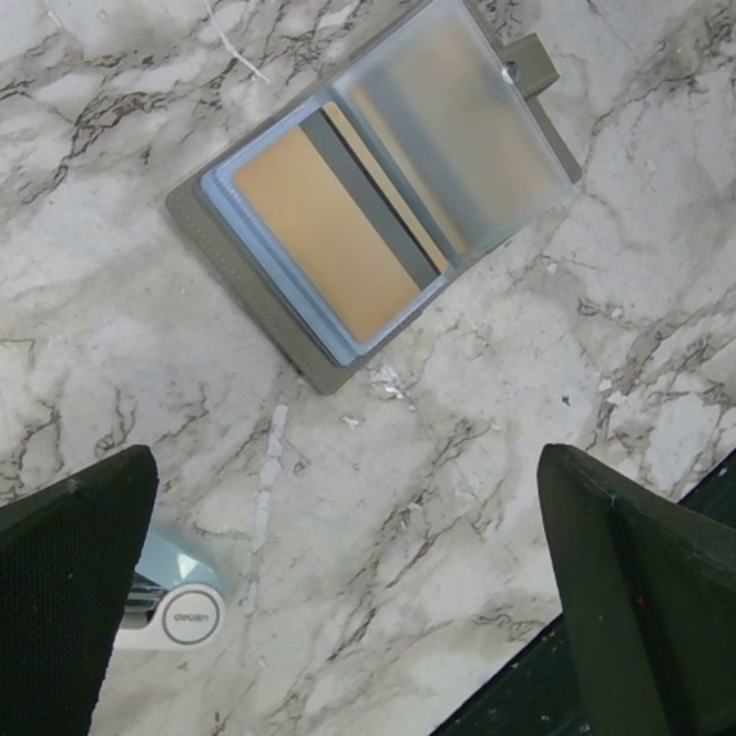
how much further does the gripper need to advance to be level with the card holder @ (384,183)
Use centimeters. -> 16.0cm
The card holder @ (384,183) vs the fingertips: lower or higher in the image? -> Higher
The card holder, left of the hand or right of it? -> Right
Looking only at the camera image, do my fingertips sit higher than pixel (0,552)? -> Yes
